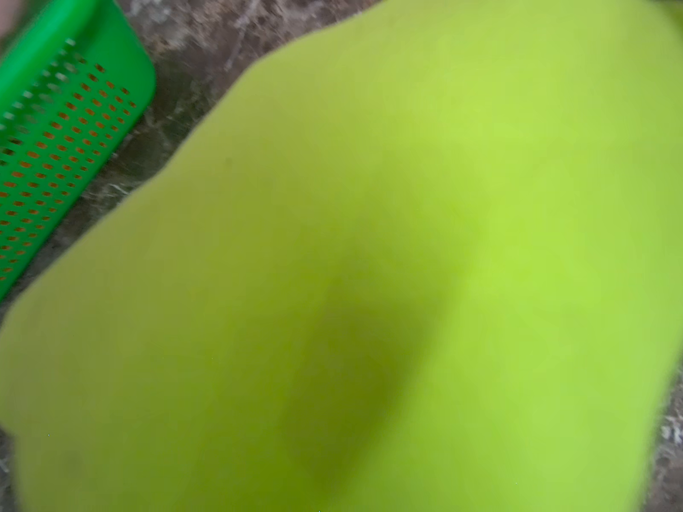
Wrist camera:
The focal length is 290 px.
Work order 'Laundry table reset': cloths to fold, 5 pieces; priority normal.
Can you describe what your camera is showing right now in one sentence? A large, blurry yellow-green item fills most of the view, lying over a dark mottled surface with part of a green perforated basket at the upper left.
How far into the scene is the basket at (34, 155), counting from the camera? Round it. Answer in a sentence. The basket at (34, 155) has a depth from the camera of 0.19 metres.
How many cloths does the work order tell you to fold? 5 pieces
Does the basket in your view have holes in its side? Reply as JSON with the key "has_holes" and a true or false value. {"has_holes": true}
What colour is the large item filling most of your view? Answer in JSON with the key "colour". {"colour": "yellow-green"}
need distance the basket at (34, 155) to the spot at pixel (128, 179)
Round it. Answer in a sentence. The actual distance between the basket at (34, 155) and the spot at pixel (128, 179) is close to 0.05 metres.
